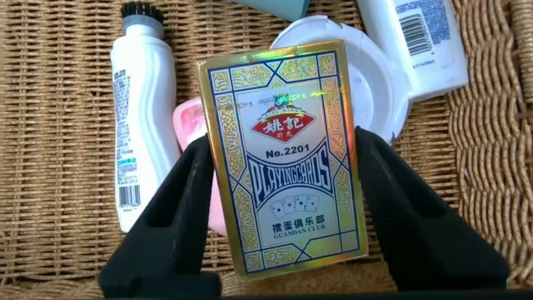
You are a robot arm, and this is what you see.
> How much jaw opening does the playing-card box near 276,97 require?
It's about 6 cm across.
